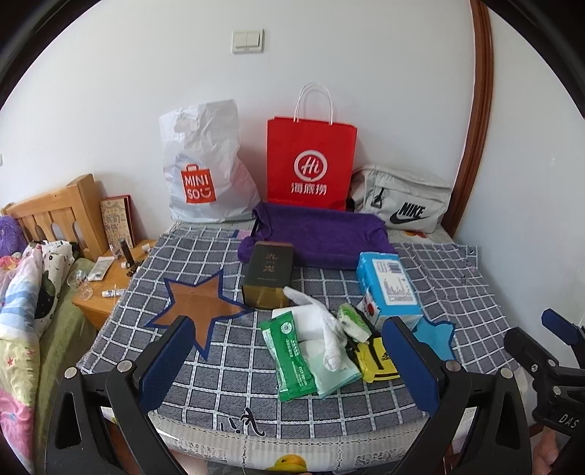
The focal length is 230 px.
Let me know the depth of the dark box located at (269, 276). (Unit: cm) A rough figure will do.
37
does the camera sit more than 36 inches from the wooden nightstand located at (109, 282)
No.
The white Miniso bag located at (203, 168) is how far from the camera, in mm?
463
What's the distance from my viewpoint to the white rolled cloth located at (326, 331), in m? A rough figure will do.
0.30
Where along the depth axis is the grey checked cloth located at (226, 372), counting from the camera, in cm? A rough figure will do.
29
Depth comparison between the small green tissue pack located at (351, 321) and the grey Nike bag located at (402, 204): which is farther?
grey Nike bag
